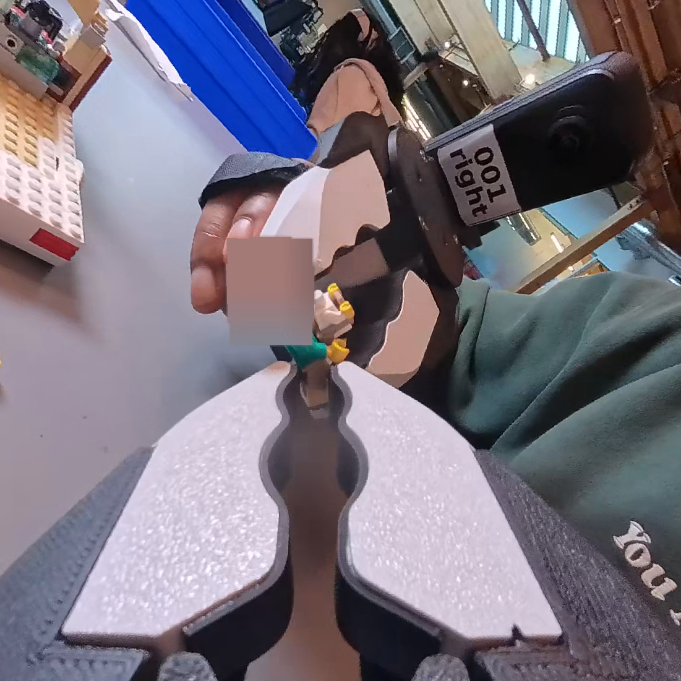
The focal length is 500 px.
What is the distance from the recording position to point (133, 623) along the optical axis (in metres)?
0.06

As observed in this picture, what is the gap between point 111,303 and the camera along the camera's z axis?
0.23 metres

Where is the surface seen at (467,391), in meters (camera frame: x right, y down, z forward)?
(0.103, 0.047, 0.416)

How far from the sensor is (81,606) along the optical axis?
2.39 inches

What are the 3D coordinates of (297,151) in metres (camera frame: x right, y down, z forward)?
(-0.065, -0.256, 0.743)

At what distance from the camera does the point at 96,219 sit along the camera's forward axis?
27.0 centimetres

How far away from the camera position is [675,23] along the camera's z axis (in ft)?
15.67

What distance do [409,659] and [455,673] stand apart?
1.2 centimetres

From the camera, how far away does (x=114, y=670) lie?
0.175ft

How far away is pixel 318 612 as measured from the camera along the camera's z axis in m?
0.21

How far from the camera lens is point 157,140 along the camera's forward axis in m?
0.42

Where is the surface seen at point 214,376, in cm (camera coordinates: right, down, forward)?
(-6.9, 2.2, 26.5)

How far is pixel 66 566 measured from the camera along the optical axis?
6.6cm
